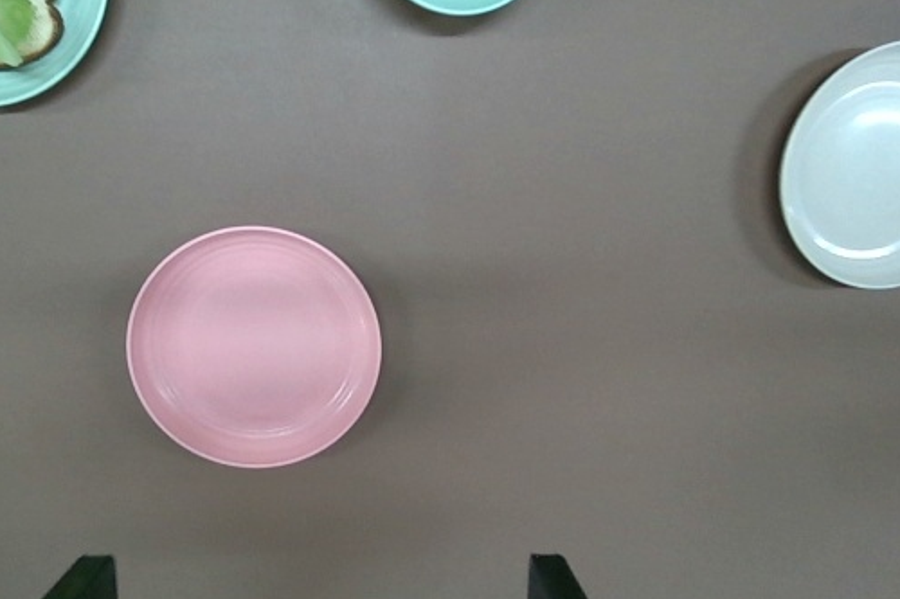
<question>need to line up on the pink plate at pixel [252, 326], how much each way</question>
<answer>8.4 centimeters to the left; 1.1 centimeters up.</answer>
<question>How far does the pink plate at pixel [252, 326] lie from the point of view of this shot?</question>
<answer>56.5 centimeters.</answer>
